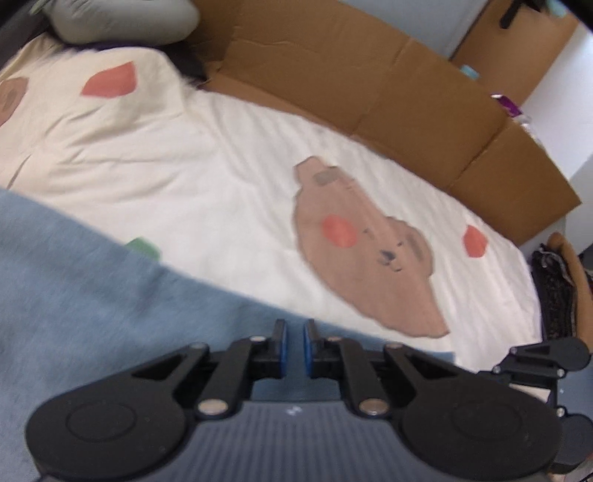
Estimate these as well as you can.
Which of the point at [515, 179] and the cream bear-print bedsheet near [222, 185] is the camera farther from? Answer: The point at [515, 179].
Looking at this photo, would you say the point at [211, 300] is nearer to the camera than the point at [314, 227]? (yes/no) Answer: Yes.
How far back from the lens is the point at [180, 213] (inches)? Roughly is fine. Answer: 9 inches.
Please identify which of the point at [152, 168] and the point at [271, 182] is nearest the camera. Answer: The point at [152, 168].
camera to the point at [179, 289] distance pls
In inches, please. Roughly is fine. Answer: 6 inches.
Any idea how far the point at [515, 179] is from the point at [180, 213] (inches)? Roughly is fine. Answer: 21 inches.
